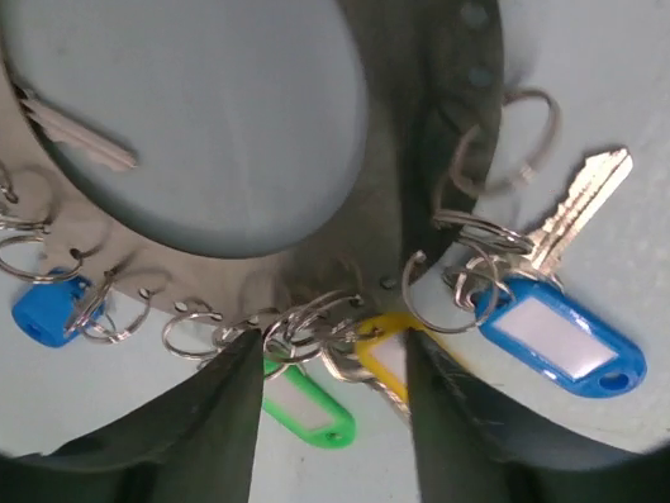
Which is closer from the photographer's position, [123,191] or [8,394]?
[123,191]

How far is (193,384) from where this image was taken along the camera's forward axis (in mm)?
103

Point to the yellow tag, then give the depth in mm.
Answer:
(386, 354), 151 mm

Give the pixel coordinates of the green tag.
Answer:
(313,413)

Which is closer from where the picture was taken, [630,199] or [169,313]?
[630,199]

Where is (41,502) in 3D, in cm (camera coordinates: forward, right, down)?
(4.4, -2.4, 2.1)

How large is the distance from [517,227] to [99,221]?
112 mm

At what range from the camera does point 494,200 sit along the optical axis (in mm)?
120

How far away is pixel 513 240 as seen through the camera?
125 mm

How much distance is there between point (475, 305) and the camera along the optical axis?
0.446ft

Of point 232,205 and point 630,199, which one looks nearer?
point 630,199

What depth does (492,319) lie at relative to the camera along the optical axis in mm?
136

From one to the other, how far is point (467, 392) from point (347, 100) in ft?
0.207

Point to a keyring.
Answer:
(219, 285)

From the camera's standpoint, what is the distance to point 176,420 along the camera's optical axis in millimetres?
84

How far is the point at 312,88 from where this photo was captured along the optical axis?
0.115 metres

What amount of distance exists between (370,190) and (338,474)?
13.6 cm

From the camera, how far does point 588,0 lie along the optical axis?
3.67 inches

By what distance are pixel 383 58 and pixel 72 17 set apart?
0.069 meters

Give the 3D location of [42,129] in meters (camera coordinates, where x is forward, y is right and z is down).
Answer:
(0.142, -0.075, -0.031)
